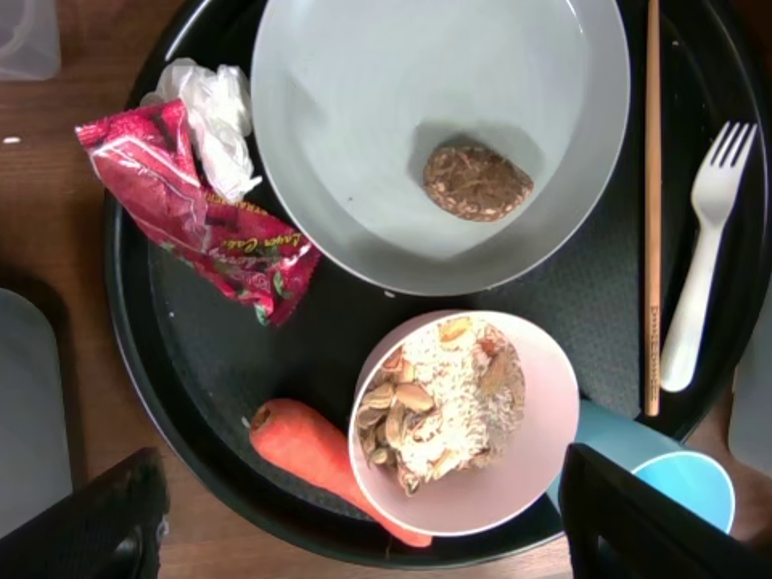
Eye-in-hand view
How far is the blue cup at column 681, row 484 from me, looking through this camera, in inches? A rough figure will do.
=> 11in
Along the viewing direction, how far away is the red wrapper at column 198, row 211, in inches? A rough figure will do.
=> 9in
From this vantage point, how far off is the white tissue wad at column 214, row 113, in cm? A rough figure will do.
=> 22cm
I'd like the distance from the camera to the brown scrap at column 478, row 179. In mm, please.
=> 249mm
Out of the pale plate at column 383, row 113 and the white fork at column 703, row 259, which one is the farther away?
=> the white fork
